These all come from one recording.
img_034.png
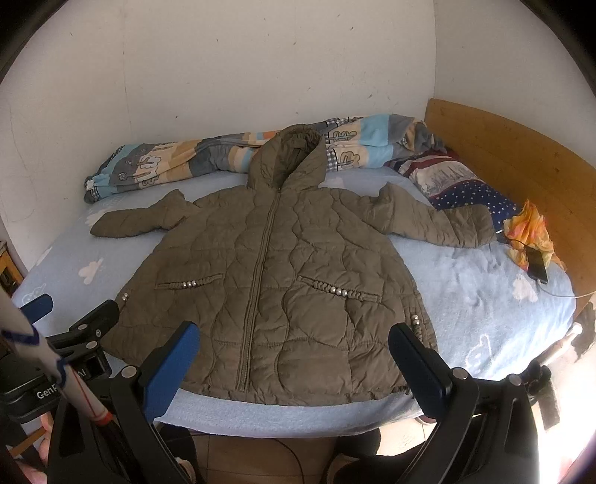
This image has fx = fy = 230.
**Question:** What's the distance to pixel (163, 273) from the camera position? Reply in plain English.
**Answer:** 12.8 inches, roughly.

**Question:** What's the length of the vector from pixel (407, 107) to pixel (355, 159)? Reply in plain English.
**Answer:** About 31.4 inches.

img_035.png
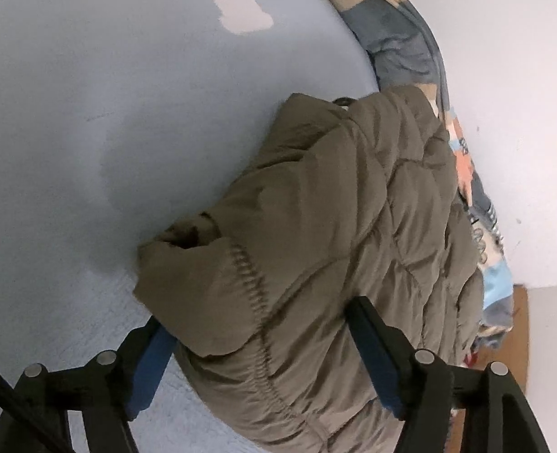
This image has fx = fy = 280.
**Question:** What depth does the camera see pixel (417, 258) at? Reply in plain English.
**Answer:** I'd say 6.2 inches.

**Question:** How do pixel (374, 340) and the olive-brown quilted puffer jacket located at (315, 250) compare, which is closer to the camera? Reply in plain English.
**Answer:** pixel (374, 340)

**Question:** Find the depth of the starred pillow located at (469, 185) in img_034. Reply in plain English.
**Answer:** It's 23.2 inches away.

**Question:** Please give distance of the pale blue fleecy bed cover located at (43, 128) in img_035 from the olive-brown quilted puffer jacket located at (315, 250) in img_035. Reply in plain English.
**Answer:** The distance is about 5.3 inches.

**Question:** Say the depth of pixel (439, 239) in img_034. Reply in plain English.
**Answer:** That's 18.1 inches.

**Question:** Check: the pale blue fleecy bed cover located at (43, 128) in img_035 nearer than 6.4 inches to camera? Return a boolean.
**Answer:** True

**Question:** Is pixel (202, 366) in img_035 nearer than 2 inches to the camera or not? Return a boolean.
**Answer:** False

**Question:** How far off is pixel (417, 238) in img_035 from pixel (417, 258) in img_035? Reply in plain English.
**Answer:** About 0.5 inches.

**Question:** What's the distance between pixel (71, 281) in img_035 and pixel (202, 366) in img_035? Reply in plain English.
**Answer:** ~2.7 inches

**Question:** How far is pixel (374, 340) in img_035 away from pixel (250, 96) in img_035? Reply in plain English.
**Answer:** They're about 7.3 inches apart.

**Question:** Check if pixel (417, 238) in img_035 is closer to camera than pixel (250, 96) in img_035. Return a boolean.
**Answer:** True

